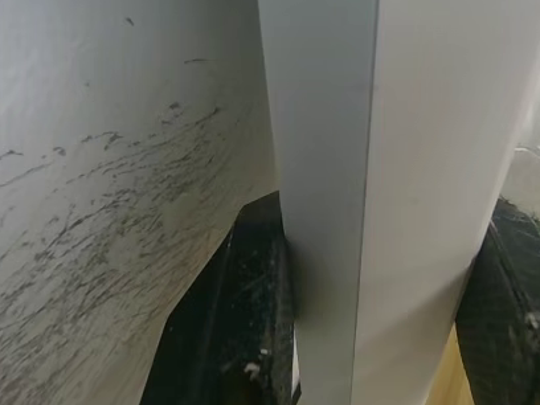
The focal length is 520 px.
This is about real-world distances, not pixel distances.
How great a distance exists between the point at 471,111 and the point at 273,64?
22 mm

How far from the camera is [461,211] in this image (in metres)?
0.063

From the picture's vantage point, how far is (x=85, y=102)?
0.073 metres

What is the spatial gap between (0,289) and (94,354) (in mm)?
30

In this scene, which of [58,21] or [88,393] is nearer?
[58,21]

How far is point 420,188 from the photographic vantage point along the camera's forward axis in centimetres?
6.0

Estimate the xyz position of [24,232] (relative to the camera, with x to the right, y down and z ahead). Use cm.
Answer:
(-3.4, 0.4, 7.5)

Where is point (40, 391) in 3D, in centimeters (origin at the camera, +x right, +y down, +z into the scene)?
(-3.9, 3.2, 9.4)

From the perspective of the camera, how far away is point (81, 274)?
0.291ft

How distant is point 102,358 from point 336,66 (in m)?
0.077

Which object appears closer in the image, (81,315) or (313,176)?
(313,176)

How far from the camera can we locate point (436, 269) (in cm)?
7.0

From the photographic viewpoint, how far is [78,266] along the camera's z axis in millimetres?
87

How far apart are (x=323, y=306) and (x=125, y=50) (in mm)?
47

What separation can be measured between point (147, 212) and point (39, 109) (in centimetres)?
3.0

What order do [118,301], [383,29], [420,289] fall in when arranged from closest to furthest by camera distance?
1. [383,29]
2. [420,289]
3. [118,301]

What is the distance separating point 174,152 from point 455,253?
0.165ft

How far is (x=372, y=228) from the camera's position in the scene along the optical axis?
0.064m

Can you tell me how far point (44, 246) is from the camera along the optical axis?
0.261 feet

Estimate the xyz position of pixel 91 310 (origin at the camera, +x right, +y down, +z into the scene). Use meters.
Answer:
(-0.031, 0.019, 0.095)

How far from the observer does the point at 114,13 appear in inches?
2.74

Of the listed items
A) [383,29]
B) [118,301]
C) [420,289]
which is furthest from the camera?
[118,301]

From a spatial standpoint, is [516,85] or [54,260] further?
[54,260]
